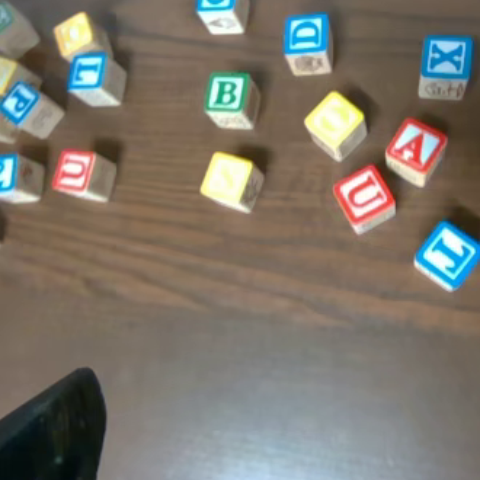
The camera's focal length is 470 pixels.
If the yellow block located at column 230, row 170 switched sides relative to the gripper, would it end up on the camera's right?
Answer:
Yes.
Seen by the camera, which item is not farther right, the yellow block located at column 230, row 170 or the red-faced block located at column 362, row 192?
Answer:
The yellow block.
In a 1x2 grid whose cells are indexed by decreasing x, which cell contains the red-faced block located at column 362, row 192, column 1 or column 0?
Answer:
Column 0.
